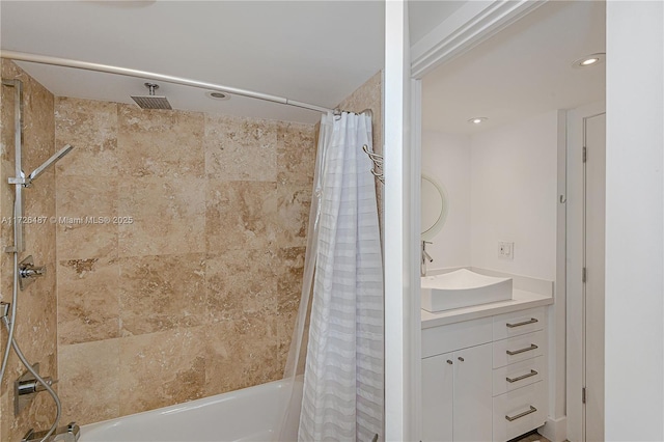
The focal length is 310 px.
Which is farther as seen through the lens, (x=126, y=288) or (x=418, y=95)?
(x=126, y=288)

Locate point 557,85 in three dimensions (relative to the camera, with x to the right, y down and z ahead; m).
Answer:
(1.13, -0.68, 1.57)

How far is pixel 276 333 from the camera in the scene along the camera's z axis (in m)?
2.03

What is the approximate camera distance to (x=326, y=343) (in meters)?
1.28

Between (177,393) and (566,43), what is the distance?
8.22ft

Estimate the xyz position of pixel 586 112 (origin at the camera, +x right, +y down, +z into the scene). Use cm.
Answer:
(151, -64, 185)

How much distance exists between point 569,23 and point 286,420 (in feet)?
6.44

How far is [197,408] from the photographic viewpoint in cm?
176

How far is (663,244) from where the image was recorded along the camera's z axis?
49 cm

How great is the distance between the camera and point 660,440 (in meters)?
0.50

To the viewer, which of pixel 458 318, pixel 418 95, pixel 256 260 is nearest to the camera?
pixel 418 95

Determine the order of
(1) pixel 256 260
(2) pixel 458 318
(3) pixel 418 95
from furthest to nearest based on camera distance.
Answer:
(1) pixel 256 260 > (2) pixel 458 318 > (3) pixel 418 95

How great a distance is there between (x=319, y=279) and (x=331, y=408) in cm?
51

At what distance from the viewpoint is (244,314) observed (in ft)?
6.38

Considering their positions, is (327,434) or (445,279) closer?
(327,434)

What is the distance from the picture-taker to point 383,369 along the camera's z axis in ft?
3.92

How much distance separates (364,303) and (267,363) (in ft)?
3.52

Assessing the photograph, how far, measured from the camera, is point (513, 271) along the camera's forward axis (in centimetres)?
225

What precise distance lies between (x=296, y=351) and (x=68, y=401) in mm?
1252

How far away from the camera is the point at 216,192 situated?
1881 mm

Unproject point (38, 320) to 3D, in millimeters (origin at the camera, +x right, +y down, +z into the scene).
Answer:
(-1319, 446, 1408)

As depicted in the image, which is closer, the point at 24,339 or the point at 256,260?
the point at 24,339

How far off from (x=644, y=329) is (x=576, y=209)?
1729mm
